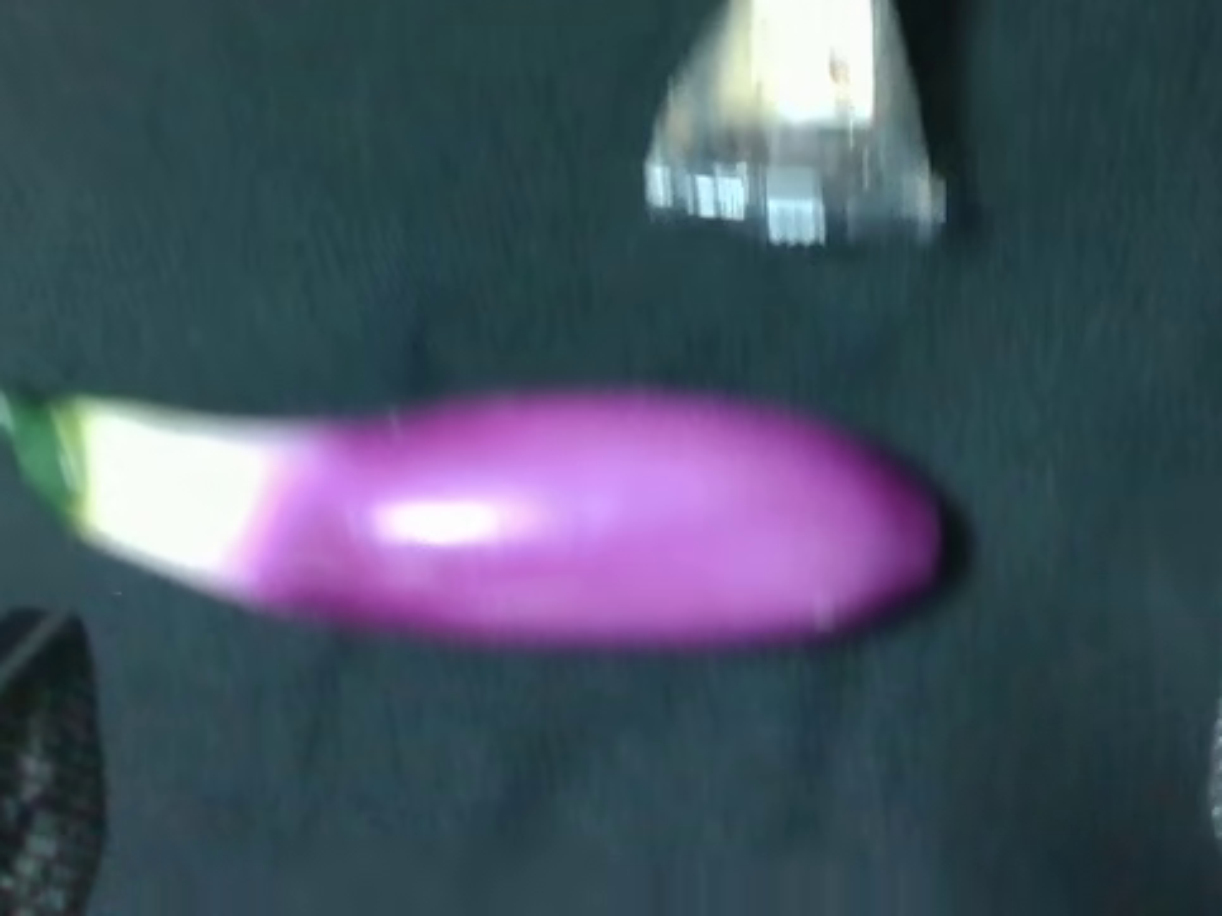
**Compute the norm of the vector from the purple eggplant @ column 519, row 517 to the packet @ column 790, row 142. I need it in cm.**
Approx. 8.8 cm.

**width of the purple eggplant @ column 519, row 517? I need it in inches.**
Approx. 1.8 in.

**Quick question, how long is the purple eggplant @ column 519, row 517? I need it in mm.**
Approx. 180 mm.

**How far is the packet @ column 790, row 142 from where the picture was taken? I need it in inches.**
Approx. 11.6 in.

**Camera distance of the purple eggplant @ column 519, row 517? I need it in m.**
Approx. 0.290 m.

